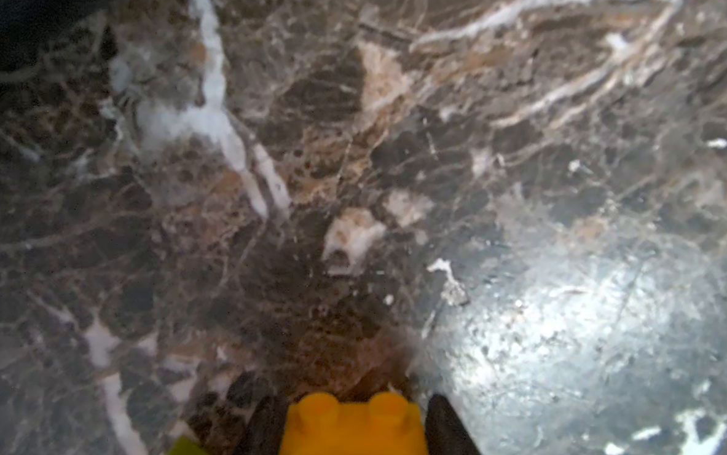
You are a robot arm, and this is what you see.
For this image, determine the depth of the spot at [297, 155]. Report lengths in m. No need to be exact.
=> 0.10 meters
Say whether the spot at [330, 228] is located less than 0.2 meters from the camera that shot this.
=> yes
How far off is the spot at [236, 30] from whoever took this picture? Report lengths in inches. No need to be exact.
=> 4 inches
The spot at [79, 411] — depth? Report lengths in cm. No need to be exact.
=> 11 centimeters
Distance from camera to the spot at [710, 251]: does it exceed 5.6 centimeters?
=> yes
